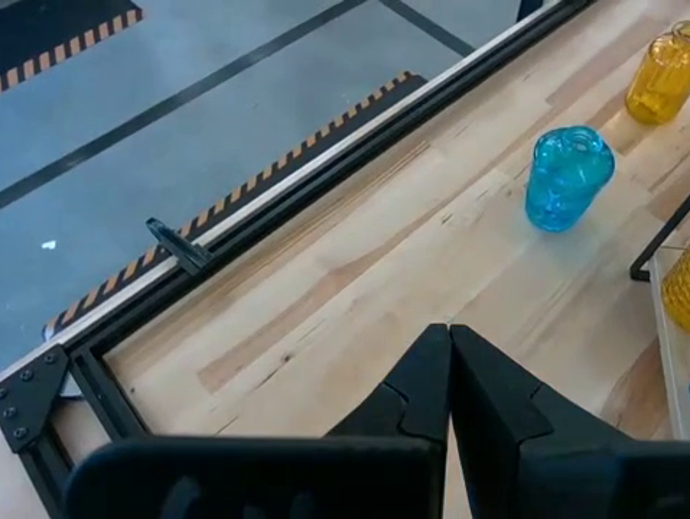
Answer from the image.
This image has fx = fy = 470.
<question>In terms of width, is the teal-blue vase at x=572, y=156 smaller than 3 centimeters?
Options: No | Yes</question>
<answer>No</answer>
<question>Does the teal-blue vase at x=572, y=156 need to be pushed right or left to be horizontally centred in the photo?
Options: right | left</question>
<answer>left</answer>
